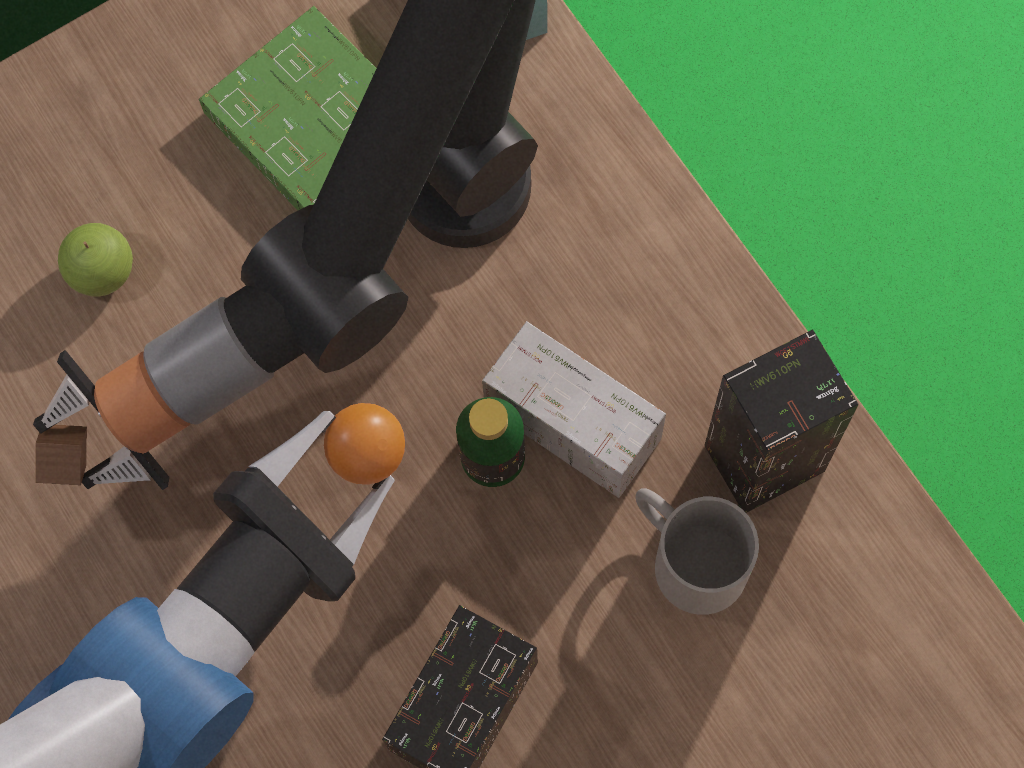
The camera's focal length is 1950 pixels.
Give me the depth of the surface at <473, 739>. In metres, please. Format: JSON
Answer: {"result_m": 1.49}
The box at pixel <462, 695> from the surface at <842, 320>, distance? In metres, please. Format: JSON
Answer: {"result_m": 1.17}
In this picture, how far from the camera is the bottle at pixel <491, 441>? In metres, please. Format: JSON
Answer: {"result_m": 1.53}
